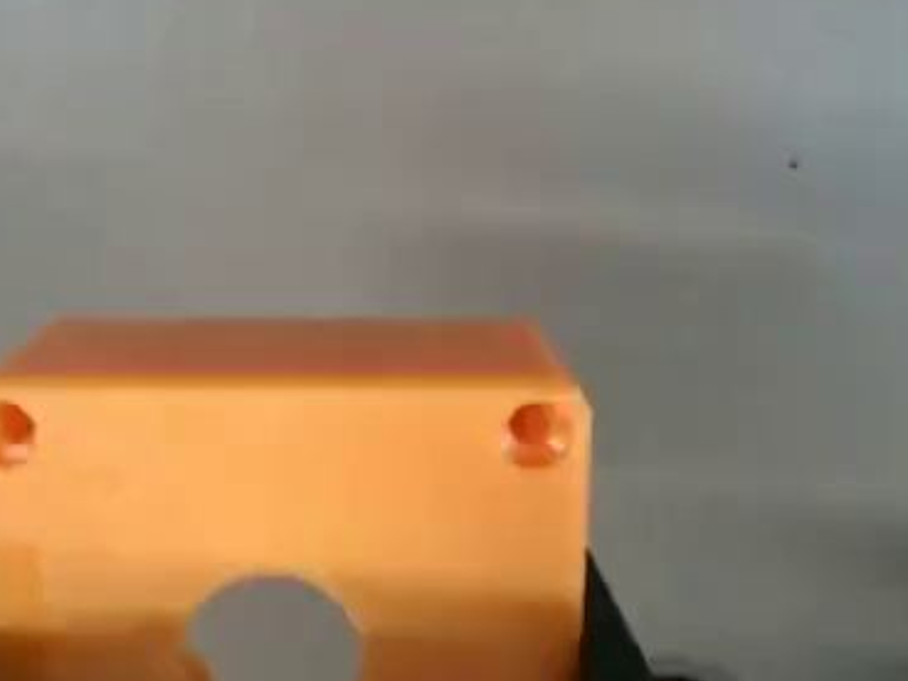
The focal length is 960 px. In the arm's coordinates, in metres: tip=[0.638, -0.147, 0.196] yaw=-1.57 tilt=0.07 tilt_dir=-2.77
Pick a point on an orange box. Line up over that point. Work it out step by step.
Orange box: pixel (149, 462)
Where the gripper would land: (296, 570)
Offset right in the image ≈ -0.016 m
Offset up in the image ≈ 0.034 m
Image right, in the arm's axes = (cos(yaw), sin(yaw)) = (cos(-1.57), sin(-1.57)) = (0.001, -1.000)
Image up, in the arm's axes = (-sin(yaw), cos(yaw)) = (1.000, 0.001)
Move = offset right × image right + offset up × image up = -0.016 × (0.001, -1.000) + 0.034 × (1.000, 0.001) = (0.034, 0.016) m
Target = tip + move = (0.638, -0.147) + (0.034, 0.016) = (0.672, -0.131) m
Distance to move = √(0.034² + 0.016²) = 0.038 m
Lined up already (within 0.02 m)? 0.038 ≥ 0.02, so no
